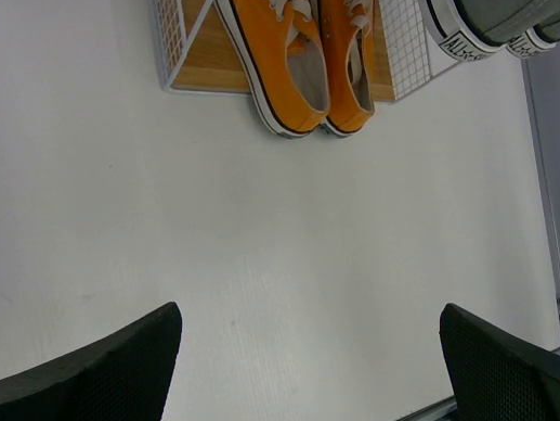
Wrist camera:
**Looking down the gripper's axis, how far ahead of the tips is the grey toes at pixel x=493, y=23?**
176 millimetres

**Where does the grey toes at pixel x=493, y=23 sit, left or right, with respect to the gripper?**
right

